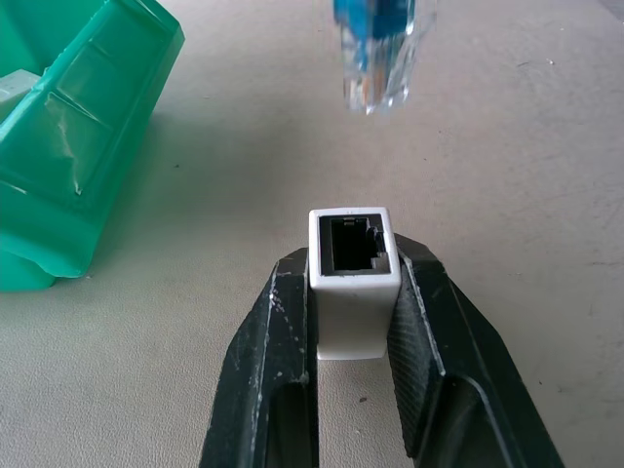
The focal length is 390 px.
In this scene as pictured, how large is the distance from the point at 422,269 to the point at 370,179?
0.068m

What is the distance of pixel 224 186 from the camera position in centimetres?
14.0

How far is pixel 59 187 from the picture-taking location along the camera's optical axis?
0.330ft

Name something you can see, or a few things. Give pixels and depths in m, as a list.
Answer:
- white coupler (352, 277): 0.076 m

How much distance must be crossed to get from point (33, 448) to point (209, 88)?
154 millimetres

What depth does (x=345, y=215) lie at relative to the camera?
9.0 cm

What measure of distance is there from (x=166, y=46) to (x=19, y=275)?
0.101m

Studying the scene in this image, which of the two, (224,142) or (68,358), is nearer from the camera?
(68,358)

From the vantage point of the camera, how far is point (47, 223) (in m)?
0.097

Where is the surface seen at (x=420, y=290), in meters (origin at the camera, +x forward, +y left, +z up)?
(0.070, -0.020, -0.010)

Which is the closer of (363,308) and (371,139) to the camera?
(363,308)

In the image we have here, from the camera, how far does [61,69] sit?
0.111 meters

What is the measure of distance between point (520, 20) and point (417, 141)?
0.122 meters

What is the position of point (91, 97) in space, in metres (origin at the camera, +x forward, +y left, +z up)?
(0.118, 0.068, 0.042)

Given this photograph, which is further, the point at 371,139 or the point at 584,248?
the point at 371,139

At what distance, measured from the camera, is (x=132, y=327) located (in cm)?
10.8

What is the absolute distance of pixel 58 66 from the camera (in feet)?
0.366

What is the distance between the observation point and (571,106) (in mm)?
157
